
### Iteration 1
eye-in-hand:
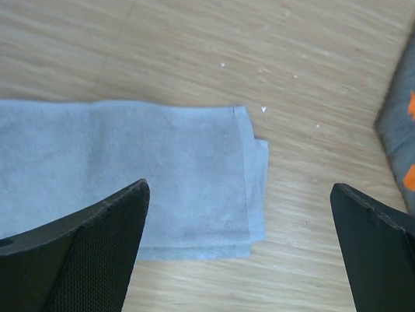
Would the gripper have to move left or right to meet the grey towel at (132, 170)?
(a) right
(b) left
b

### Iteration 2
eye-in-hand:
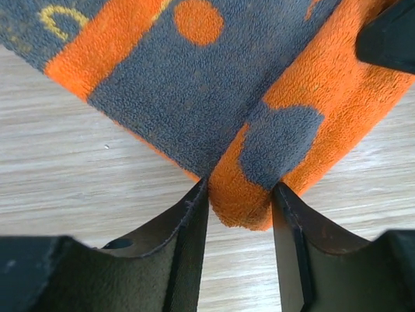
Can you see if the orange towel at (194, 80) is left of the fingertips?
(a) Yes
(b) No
a

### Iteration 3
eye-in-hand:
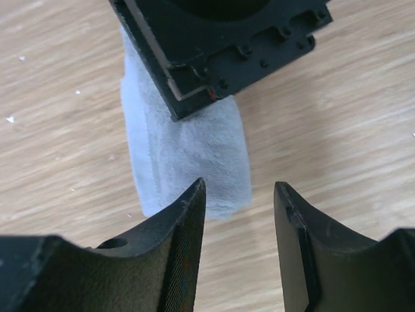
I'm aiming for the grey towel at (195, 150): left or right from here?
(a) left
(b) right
a
